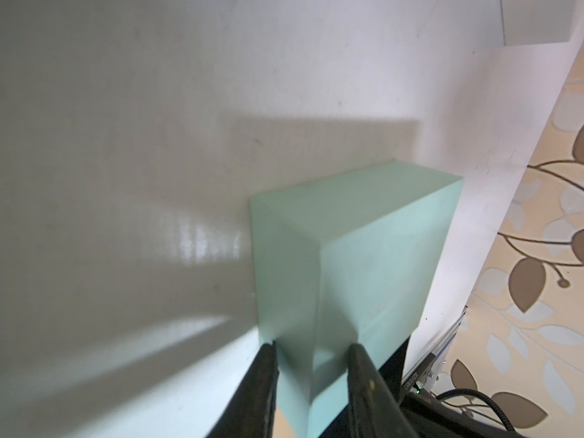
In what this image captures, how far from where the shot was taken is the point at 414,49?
0.326ft

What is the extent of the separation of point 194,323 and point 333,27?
10.0cm

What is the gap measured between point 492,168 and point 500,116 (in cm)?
6.8

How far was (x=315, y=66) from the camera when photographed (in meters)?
0.075

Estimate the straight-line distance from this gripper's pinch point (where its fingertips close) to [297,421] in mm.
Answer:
25

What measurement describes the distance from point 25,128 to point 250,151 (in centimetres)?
4.4

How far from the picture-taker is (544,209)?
449 millimetres

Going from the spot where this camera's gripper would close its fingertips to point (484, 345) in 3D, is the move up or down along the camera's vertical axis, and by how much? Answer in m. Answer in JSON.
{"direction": "down", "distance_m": 0.230}

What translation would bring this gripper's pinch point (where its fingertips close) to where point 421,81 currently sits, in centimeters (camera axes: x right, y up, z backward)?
(5.3, 11.1, -1.6)

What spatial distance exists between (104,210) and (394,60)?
107mm

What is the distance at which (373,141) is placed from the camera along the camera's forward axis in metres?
0.104

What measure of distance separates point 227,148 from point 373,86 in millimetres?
62

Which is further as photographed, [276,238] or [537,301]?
[537,301]

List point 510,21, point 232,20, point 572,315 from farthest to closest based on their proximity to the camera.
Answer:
point 572,315, point 510,21, point 232,20

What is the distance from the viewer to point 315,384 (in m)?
0.083

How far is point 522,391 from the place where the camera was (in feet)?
1.618

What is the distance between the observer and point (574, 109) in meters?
0.409

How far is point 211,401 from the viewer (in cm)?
10.7

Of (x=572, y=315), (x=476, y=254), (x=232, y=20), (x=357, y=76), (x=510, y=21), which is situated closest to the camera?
(x=232, y=20)

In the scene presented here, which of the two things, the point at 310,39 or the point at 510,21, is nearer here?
the point at 310,39

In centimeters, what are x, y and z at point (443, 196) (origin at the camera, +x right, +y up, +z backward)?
(6.3, 0.9, -9.7)

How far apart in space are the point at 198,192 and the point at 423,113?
4.60 inches

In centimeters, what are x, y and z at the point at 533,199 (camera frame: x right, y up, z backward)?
(49.6, 3.7, -46.1)

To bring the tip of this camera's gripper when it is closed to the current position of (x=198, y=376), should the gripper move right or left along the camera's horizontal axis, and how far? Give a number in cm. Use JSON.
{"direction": "left", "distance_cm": 4.4}

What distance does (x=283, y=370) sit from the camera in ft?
0.314

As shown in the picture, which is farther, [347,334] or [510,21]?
[510,21]

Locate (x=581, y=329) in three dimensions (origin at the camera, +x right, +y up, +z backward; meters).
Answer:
(0.551, -0.196, -0.420)
